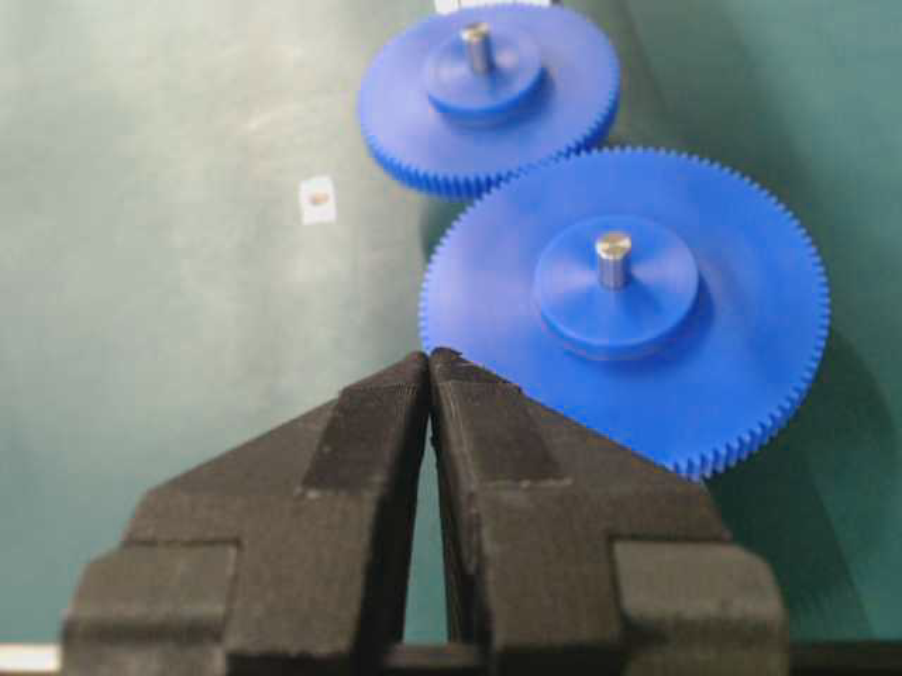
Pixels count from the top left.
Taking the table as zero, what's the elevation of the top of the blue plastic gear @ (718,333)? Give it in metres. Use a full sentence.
The top of the blue plastic gear @ (718,333) is 0.061 m above the table.
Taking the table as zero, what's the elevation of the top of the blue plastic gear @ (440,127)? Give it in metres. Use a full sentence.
The top of the blue plastic gear @ (440,127) is 0.062 m above the table.
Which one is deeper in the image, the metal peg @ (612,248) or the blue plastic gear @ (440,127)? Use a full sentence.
Ranking the blue plastic gear @ (440,127) and the metal peg @ (612,248) by depth, the farther comes out as the blue plastic gear.
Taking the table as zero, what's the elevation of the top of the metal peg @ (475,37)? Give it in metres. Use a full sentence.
Measured up from the table, the highest point of the metal peg @ (475,37) is at 0.082 m.
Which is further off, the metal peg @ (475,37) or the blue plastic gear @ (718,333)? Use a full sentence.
Given the metal peg @ (475,37) and the blue plastic gear @ (718,333), the farther one from the lens is the metal peg.
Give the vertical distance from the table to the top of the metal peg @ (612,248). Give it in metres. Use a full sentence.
Measured up from the table, the highest point of the metal peg @ (612,248) is at 0.080 m.
